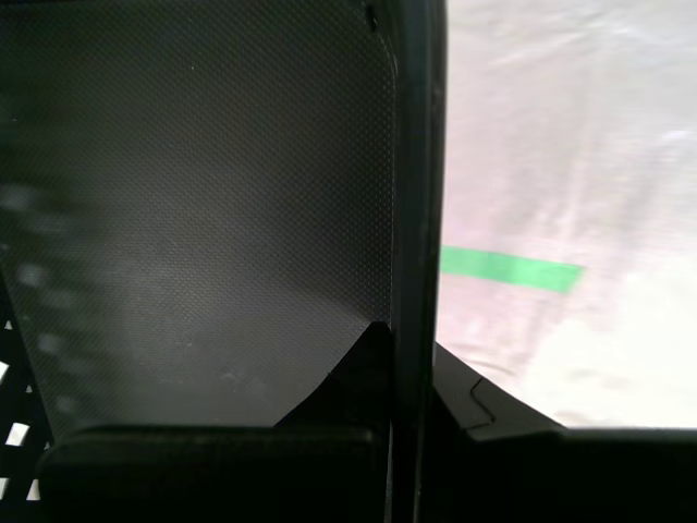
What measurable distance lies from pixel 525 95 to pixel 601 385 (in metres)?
0.203

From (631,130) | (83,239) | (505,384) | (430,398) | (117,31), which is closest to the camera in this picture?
(430,398)

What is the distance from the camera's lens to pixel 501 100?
0.888 feet

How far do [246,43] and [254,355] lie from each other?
0.107 m

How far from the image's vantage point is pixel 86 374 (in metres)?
0.176

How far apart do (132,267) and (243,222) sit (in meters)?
0.050

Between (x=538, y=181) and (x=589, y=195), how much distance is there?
33mm

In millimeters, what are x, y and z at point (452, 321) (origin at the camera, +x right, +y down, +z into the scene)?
(70, 43, 304)

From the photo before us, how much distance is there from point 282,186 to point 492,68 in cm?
19.9

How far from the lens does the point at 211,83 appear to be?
0.439 ft

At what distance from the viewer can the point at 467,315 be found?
0.301 metres

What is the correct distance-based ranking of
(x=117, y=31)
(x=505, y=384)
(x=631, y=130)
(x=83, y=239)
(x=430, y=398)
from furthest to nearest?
(x=505, y=384)
(x=631, y=130)
(x=83, y=239)
(x=117, y=31)
(x=430, y=398)

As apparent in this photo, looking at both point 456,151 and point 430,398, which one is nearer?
point 430,398

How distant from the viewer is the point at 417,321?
0.075 metres

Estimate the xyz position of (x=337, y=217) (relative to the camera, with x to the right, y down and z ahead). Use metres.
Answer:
(-0.006, -0.015, 0.137)

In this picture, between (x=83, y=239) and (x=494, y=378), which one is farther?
(x=494, y=378)

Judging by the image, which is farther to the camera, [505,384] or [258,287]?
[505,384]

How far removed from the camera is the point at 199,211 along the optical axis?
14.7 centimetres

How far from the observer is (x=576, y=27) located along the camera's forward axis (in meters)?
0.254

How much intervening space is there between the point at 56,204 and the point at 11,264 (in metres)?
0.036

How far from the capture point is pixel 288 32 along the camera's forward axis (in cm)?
12.5

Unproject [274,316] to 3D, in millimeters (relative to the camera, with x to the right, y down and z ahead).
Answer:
(-29, 19, 152)

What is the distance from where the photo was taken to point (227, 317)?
156 mm
